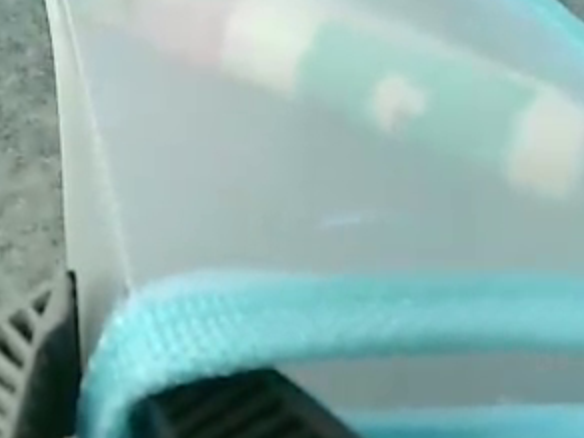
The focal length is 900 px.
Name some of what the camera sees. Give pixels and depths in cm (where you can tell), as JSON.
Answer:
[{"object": "marker", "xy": [345, 67], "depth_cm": 24.1}, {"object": "pouch", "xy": [345, 169]}]

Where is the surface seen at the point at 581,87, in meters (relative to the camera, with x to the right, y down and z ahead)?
(0.076, -0.035, 0.249)

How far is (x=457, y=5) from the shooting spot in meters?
0.264

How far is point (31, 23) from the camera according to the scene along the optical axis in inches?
10.69

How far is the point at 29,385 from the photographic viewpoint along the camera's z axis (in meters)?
0.102

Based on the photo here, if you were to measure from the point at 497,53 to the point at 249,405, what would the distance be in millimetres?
174

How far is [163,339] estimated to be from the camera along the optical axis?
10.6cm

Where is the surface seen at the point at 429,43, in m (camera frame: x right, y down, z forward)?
(0.038, -0.049, 0.252)

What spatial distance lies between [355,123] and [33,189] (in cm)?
8.7

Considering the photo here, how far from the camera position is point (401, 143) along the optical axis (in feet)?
0.750

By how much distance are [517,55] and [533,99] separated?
16mm

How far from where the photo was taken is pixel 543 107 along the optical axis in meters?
0.243

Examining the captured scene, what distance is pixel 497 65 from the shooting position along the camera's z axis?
0.822 ft

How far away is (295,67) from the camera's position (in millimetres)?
239
